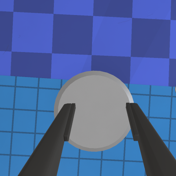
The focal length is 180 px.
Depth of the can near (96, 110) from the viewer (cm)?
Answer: 14.5 centimeters
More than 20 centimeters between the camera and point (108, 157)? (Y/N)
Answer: Y
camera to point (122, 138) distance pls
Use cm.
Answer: 14.7 centimeters
